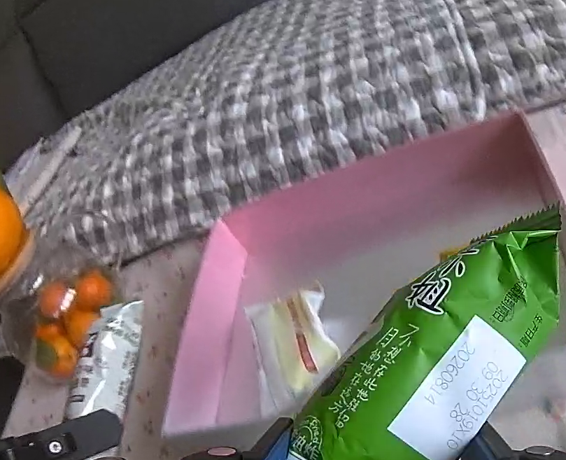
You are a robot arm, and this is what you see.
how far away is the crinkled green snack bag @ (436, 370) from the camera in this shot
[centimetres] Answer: ~10.7 cm
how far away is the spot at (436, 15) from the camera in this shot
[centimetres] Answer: ~43.3 cm
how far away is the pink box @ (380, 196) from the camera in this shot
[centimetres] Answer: ~38.9 cm
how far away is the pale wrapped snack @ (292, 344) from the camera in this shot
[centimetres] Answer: ~31.6 cm
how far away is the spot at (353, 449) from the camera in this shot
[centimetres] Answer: ~10.4 cm
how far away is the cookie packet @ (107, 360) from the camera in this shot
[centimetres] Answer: ~24.6 cm
